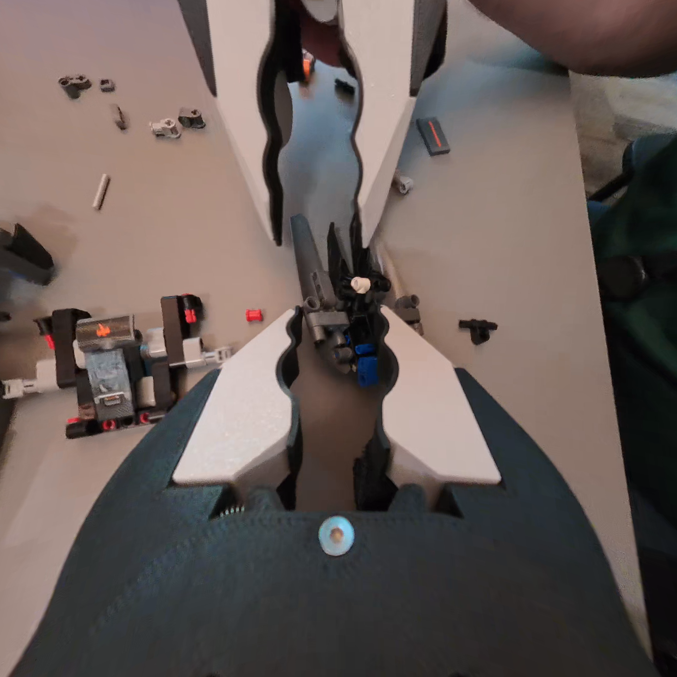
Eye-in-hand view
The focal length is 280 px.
Guess how far the light grey axle at (101, 191) is from the lens. 171 mm
Guess how far the surface at (237, 444) is from the lens. 69 mm
Guess how far the pale table at (154, 235) is from the lens. 171 mm
Guess how far the surface at (574, 430) is from the lens. 172 mm
Guess how far the surface at (671, 410) is from the lens. 178 mm
